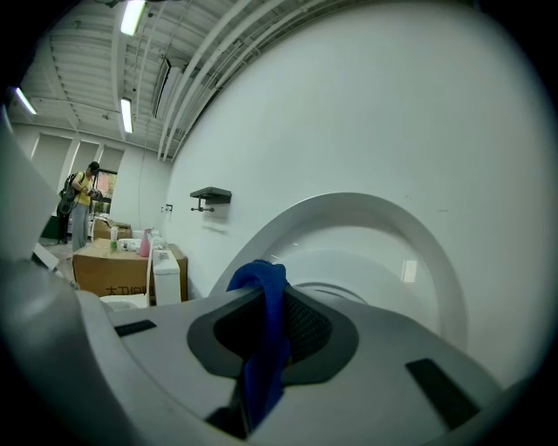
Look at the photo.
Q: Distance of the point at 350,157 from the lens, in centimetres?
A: around 25.7 cm
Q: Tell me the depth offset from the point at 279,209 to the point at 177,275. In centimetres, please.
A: around 14.1 cm
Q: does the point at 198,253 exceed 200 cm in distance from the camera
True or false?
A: false
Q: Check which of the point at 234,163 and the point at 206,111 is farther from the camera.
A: the point at 206,111
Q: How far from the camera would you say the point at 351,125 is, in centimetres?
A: around 25.9 cm
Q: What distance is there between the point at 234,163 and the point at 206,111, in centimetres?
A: around 192.3 cm
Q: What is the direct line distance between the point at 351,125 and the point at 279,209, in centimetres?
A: around 29.3 cm
